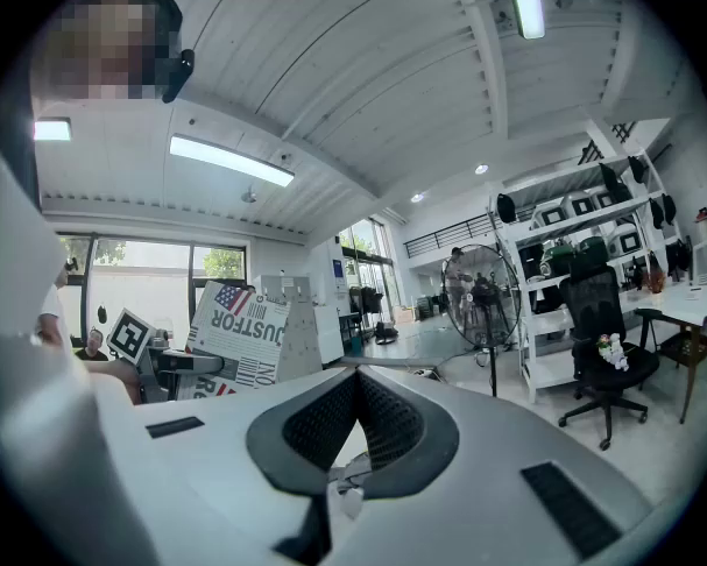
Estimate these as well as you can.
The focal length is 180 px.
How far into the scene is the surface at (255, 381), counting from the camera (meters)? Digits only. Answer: 0.26
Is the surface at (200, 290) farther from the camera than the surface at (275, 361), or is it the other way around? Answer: surface at (200, 290)
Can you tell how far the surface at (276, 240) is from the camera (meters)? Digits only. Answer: 3.38
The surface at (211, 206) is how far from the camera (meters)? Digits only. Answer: 2.13
